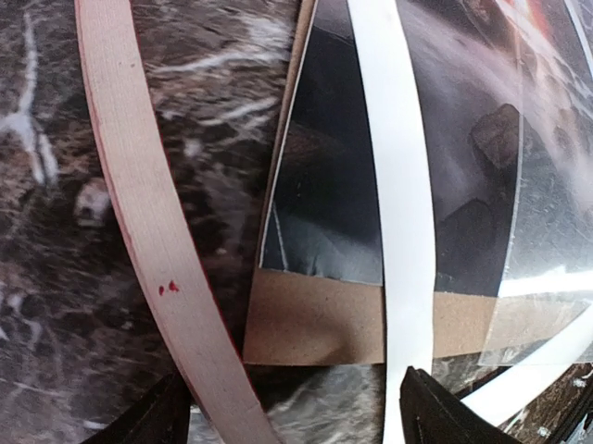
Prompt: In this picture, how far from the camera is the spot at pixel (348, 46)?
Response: 4.3 inches

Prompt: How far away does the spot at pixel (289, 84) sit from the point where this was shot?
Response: 4.1 inches

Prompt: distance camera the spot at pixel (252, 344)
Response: 4.0 inches

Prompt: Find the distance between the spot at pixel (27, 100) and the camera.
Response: 3.0 inches

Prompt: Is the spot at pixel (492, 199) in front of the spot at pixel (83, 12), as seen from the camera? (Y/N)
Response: N

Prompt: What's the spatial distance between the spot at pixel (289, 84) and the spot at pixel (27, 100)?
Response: 3.7 inches

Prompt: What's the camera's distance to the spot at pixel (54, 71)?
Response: 3.1 inches

